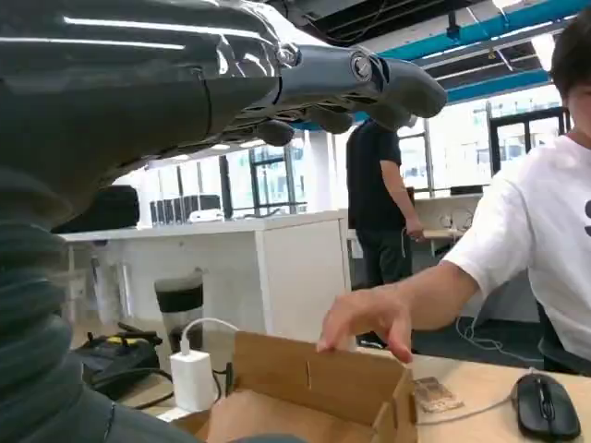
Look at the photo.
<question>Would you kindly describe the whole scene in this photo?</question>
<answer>A dark robotic hand reaches in from the left over a desk in a bright, open office-like room. A person in a white top rests a hand on an open cardboard box, with a computer mouse and a white plugged-in device nearby. Another person in dark clothes stands in the background near a white counter and large windows.</answer>
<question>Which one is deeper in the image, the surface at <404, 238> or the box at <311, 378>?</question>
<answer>The surface at <404, 238>.</answer>
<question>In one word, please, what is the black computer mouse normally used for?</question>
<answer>Pointing</answer>
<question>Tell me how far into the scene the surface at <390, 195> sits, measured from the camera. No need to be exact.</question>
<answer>Around 2.05 meters.</answer>
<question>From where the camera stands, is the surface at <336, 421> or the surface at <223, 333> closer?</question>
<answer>The surface at <336, 421>.</answer>
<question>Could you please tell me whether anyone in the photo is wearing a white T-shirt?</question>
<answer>Yes, the person on the right is wearing a white T-shirt.</answer>
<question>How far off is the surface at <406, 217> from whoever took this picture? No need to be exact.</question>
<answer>Around 2.00 meters.</answer>
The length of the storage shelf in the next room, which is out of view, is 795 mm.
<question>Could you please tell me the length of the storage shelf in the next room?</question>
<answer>It is 795 mm.</answer>
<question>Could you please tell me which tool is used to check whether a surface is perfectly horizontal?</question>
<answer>A spirit level</answer>
